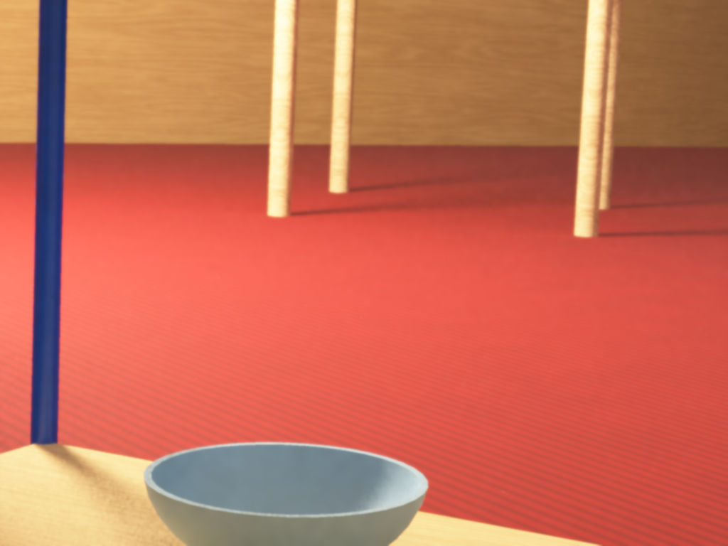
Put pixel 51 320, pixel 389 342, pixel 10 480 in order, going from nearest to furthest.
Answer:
pixel 10 480 → pixel 51 320 → pixel 389 342

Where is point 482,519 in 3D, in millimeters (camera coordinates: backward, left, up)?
(-769, -55, -114)

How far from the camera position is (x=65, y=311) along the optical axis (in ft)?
4.21

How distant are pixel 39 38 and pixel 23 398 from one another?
270mm

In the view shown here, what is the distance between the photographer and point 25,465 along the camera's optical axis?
767 millimetres

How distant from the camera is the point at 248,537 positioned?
1.950 feet

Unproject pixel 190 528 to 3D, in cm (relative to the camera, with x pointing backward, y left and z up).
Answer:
(-60.5, 6.3, -9.3)

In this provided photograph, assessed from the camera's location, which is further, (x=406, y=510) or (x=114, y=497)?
(x=114, y=497)

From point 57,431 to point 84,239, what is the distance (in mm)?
936

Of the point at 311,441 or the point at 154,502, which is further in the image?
the point at 311,441

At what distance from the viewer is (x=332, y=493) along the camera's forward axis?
685 millimetres

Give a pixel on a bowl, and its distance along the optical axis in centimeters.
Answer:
(284, 492), 68.8 centimeters

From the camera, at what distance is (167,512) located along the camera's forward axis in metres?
0.61

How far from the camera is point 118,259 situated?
1.59m

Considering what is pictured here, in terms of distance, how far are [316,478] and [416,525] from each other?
0.157 feet

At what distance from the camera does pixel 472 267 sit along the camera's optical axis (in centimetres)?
165.6

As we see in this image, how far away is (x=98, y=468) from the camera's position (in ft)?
2.52

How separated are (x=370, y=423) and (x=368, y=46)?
2697mm
